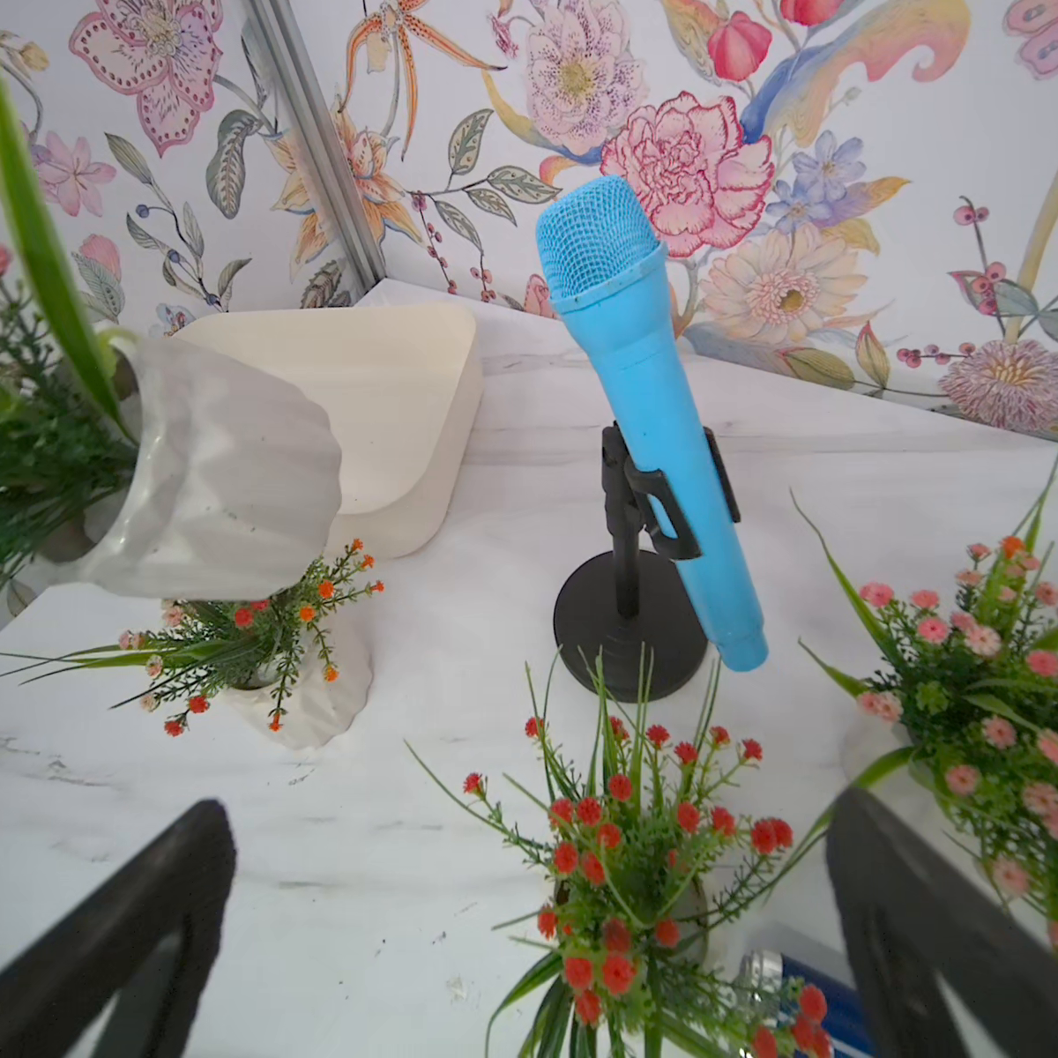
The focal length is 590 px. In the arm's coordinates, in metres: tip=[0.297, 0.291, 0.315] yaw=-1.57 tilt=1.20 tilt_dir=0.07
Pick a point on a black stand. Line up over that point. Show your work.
Black stand: at (624, 622)
Going straight down, the gripper lands at: (596, 965)
Gap right in the picture ≈ 0.025 m
Gap up in the picture ≈ 0.204 m
Picture right, in the arm's axes = (cos(yaw), sin(yaw)) = (cos(-1.57), sin(-1.57)) = (0.001, -1.000)
Picture up, in the arm's axes = (-sin(yaw), cos(yaw)) = (1.000, 0.001)
Move = gap right · picture right + gap up · picture up = 0.025 · (0.001, -1.000) + 0.204 · (1.000, 0.001) = (0.204, -0.025) m
Target = tip + move = (0.297, 0.291) + (0.204, -0.025) = (0.501, 0.266) m
Length of the move = √(0.204² + (-0.025)²) = 0.206 m
Lined up already (within 0.02 m)? 0.206 ≥ 0.02, so no
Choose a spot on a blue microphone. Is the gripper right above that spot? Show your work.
Blue microphone: at (601, 251)
Going straight down, the gripper lands at: (596, 965)
Gap right in the picture ≈ 0.028 m
Gap up in the picture ≈ 0.185 m
Picture right, in the arm's axes = (cos(yaw), sin(yaw)) = (cos(-1.57), sin(-1.57)) = (0.001, -1.000)
Picture up, in the arm's axes = (-sin(yaw), cos(yaw)) = (1.000, 0.001)
Move = gap right · picture right + gap up · picture up = 0.028 · (0.001, -1.000) + 0.185 · (1.000, 0.001) = (0.185, -0.028) m
Target = tip + move = (0.297, 0.291) + (0.185, -0.028) = (0.482, 0.263) m
Length of the move = √(0.185² + (-0.028)²) = 0.187 m
Lined up (within 0.02 m)? 0.187 ≥ 0.02, so no
